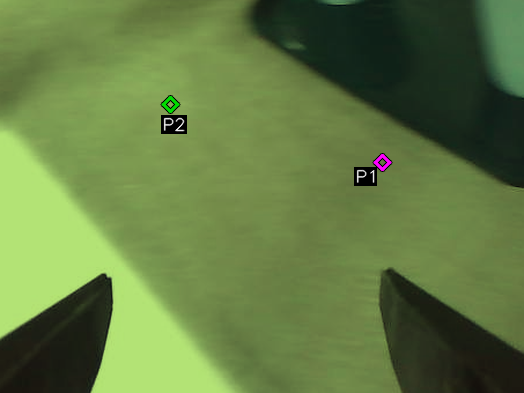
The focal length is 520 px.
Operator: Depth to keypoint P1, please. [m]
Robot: 0.345 m
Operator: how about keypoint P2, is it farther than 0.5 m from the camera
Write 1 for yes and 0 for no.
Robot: 0
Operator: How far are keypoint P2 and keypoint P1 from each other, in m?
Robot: 0.183 m
